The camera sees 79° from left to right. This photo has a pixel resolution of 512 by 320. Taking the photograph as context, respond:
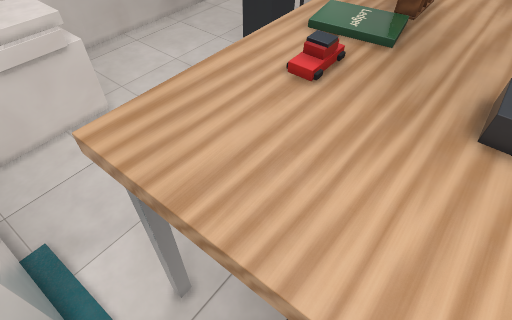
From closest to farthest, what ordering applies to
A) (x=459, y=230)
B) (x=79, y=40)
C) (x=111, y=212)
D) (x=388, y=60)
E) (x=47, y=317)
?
(x=459, y=230), (x=388, y=60), (x=47, y=317), (x=111, y=212), (x=79, y=40)

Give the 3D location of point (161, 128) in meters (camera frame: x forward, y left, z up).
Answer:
(0.536, 0.162, 0.054)

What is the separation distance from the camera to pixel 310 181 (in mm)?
460

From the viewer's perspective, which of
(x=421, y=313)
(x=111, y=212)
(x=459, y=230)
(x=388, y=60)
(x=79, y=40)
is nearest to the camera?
(x=421, y=313)

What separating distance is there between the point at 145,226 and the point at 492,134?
74.2cm

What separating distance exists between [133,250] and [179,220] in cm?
92.2

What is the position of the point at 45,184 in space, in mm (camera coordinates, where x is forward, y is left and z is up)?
(1438, 970, -113)

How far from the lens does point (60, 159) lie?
5.073 feet

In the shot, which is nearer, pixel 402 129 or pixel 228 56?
pixel 402 129

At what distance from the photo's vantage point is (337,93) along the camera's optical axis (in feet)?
2.014

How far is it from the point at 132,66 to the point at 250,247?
2099 millimetres

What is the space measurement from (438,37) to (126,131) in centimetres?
77.2

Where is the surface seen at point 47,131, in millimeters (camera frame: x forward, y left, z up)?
(1607, 1074, 147)

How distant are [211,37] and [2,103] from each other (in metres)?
1.508

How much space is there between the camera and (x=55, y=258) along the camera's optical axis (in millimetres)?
1179

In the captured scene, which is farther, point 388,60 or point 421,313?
point 388,60

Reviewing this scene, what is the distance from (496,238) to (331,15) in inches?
25.41

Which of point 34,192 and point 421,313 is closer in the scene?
point 421,313

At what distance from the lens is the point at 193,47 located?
2.349m

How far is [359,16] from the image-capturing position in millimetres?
815

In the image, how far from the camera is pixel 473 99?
1.986 feet

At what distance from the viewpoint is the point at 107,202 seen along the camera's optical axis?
1.373 m

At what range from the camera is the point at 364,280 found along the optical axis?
0.359 metres
